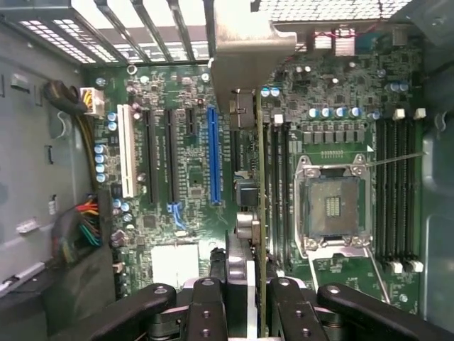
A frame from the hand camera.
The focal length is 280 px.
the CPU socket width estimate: 78 mm
